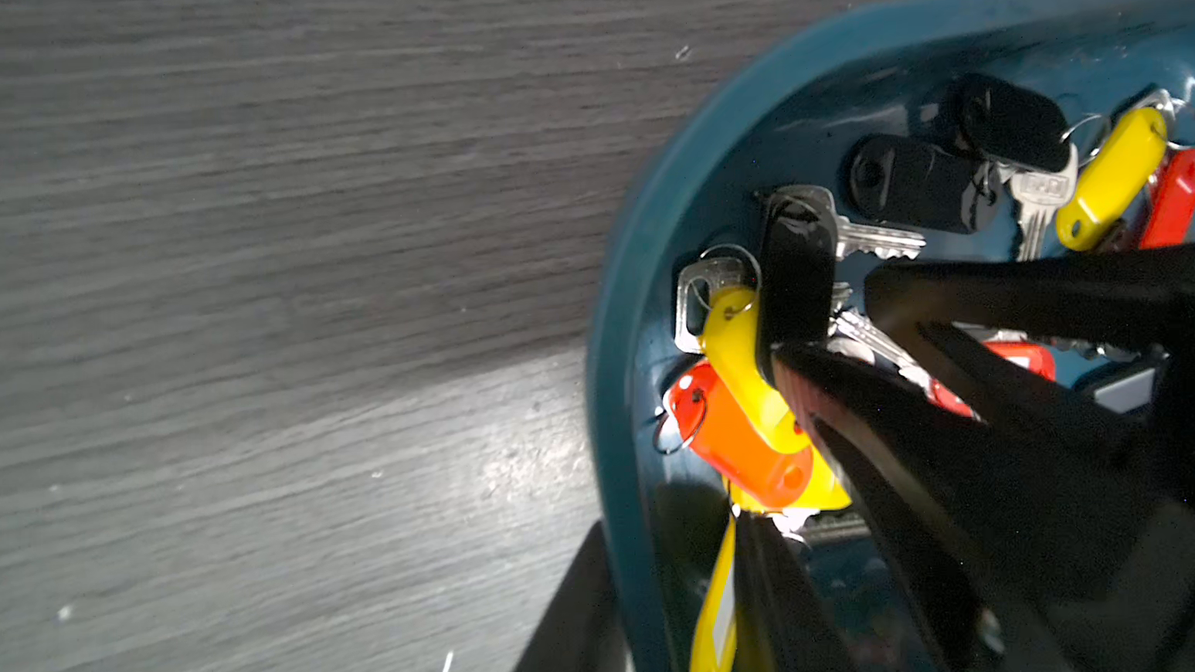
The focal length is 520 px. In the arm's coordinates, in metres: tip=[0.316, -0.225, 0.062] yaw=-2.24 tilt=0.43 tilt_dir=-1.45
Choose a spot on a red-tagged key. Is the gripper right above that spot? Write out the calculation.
Red-tagged key: at (1179, 191)
Where the gripper would land: (616, 436)
Error right in the picture ≈ 0.173 m
Error up in the picture ≈ 0.059 m
Picture right, in the arm's axes = (cos(yaw), sin(yaw)) = (cos(-2.24), sin(-2.24)) = (-0.620, -0.784)
Picture up, in the arm's axes = (-sin(yaw), cos(yaw)) = (0.784, -0.620)
Move = error right · picture right + error up · picture up = 0.173 · (-0.620, -0.784) + 0.059 · (0.784, -0.620) = (-0.061, -0.172) m
Goal = tip + move = (0.316, -0.225) + (-0.061, -0.172) = (0.255, -0.397) m
Length of the move = √((-0.061)² + (-0.172)²) = 0.182 m
Lined up (within 0.02 m)? 0.182 ≥ 0.02, so no
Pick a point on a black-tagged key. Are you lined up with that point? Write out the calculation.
Black-tagged key: at (911, 185)
Where the gripper would land: (616, 436)
Error right in the picture ≈ 0.071 m
Error up in the picture ≈ 0.061 m
Picture right, in the arm's axes = (cos(yaw), sin(yaw)) = (cos(-2.24), sin(-2.24)) = (-0.620, -0.784)
Picture up, in the arm's axes = (-sin(yaw), cos(yaw)) = (0.784, -0.620)
Move = error right · picture right + error up · picture up = 0.071 · (-0.620, -0.784) + 0.061 · (0.784, -0.620) = (0.004, -0.093) m
Goal = tip + move = (0.316, -0.225) + (0.004, -0.093) = (0.320, -0.318) m
Length of the move = √(0.004² + (-0.093)²) = 0.093 m
Lined up (within 0.02 m)? 0.093 ≥ 0.02, so no
